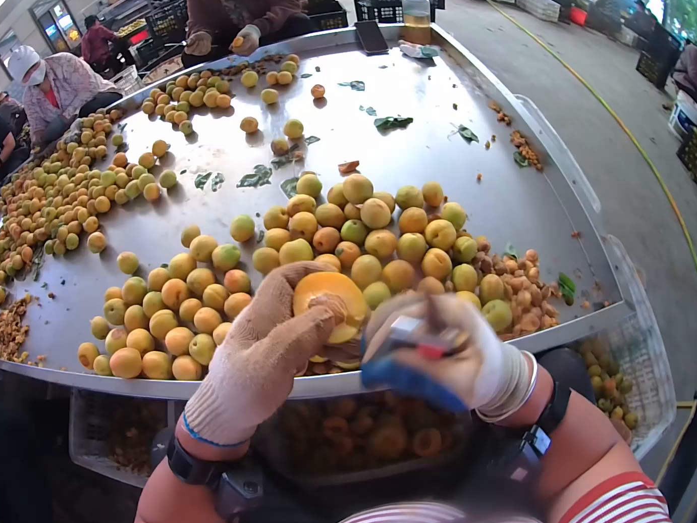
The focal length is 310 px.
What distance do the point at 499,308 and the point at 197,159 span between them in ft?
2.19

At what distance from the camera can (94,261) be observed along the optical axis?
0.52 meters

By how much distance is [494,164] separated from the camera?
0.54 metres

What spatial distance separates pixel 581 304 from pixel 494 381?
0.34m

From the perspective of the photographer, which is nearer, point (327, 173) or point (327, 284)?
point (327, 284)

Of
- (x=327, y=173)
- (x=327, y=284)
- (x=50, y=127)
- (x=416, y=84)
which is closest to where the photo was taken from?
(x=327, y=284)

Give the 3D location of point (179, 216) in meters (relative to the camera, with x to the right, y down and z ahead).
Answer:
(-0.335, -0.090, 0.545)

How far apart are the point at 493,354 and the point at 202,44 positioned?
1080 mm

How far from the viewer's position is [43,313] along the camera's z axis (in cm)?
45.4

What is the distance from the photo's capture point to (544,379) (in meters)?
0.21

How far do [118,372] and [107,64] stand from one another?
9.464 ft

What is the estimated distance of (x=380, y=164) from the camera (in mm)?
554

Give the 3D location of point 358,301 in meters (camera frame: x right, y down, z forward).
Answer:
(0.008, 0.029, 0.227)

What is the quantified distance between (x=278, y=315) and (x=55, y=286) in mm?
701

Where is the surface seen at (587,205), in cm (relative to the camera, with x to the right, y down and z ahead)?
(42.1, -9.4, 41.1)

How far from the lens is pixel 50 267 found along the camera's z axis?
0.52 m

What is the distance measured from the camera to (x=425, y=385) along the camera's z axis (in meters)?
0.16

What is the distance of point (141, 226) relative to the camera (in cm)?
55.9

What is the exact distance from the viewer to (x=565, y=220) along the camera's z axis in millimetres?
457

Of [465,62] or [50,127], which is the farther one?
[50,127]

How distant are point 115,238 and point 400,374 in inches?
27.08

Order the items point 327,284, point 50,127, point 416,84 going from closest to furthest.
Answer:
point 327,284 → point 416,84 → point 50,127
